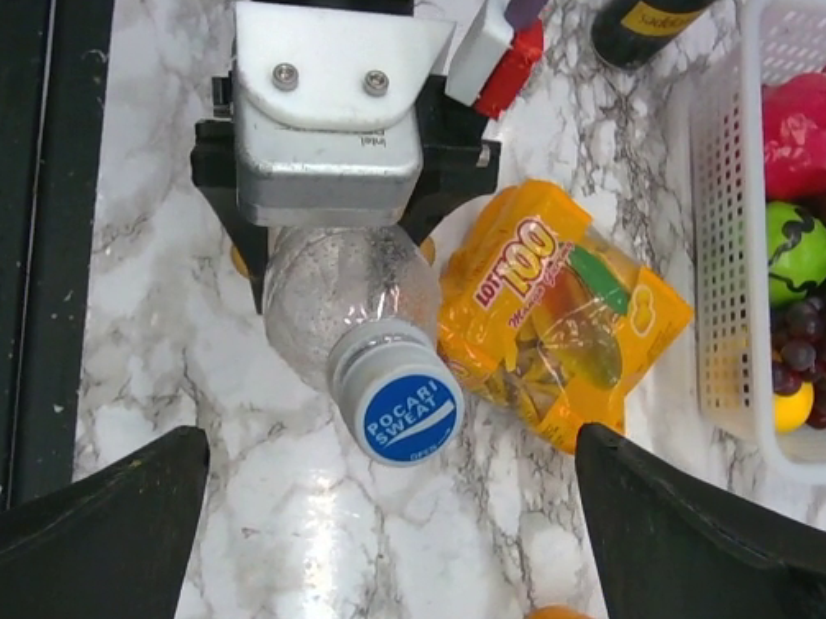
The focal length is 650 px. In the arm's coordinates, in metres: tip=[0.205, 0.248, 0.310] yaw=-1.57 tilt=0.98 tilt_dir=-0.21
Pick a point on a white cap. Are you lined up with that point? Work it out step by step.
White cap: pixel (401, 403)
Where the gripper would land if lowered vertically: (375, 439)
Error right in the image ≈ 0.006 m
Error up in the image ≈ 0.009 m
Image right, in the arm's axes = (cos(yaw), sin(yaw)) = (cos(-1.57), sin(-1.57)) = (0.001, -1.000)
Image up, in the arm's axes = (-sin(yaw), cos(yaw)) = (1.000, 0.001)
Move = error right × image right + error up × image up = 0.006 × (0.001, -1.000) + 0.009 × (1.000, 0.001) = (0.009, -0.006) m
Target = tip + move = (0.205, 0.248) + (0.009, -0.006) = (0.214, 0.242) m
Distance to move = √(0.009² + (-0.006)²) = 0.011 m
Lined up (within 0.02 m)? 0.011 < 0.02, so yes
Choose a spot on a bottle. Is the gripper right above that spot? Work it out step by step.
Bottle: pixel (350, 294)
Where the gripper would land if lowered vertically: (375, 439)
Error right in the image ≈ 0.002 m
Error up in the image ≈ 0.043 m
Image right, in the arm's axes = (cos(yaw), sin(yaw)) = (cos(-1.57), sin(-1.57)) = (0.001, -1.000)
Image up, in the arm's axes = (-sin(yaw), cos(yaw)) = (1.000, 0.001)
Move = error right × image right + error up × image up = 0.002 × (0.001, -1.000) + 0.043 × (1.000, 0.001) = (0.043, -0.002) m
Target = tip + move = (0.205, 0.248) + (0.043, -0.002) = (0.248, 0.246) m
Distance to move = √(0.043² + (-0.002)²) = 0.043 m
Lined up (within 0.02 m)? 0.043 ≥ 0.02, so no
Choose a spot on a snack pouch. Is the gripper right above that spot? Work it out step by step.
Snack pouch: pixel (554, 324)
Where the gripper would land if lowered vertically: (375, 439)
Error right in the image ≈ 0.172 m
Error up in the image ≈ 0.061 m
Image right, in the arm's axes = (cos(yaw), sin(yaw)) = (cos(-1.57), sin(-1.57)) = (0.001, -1.000)
Image up, in the arm's axes = (-sin(yaw), cos(yaw)) = (1.000, 0.001)
Move = error right × image right + error up × image up = 0.172 × (0.001, -1.000) + 0.061 × (1.000, 0.001) = (0.061, -0.172) m
Target = tip + move = (0.205, 0.248) + (0.061, -0.172) = (0.266, 0.076) m
Distance to move = √(0.061² + (-0.172)²) = 0.182 m
Lined up (within 0.02 m)? 0.182 ≥ 0.02, so no
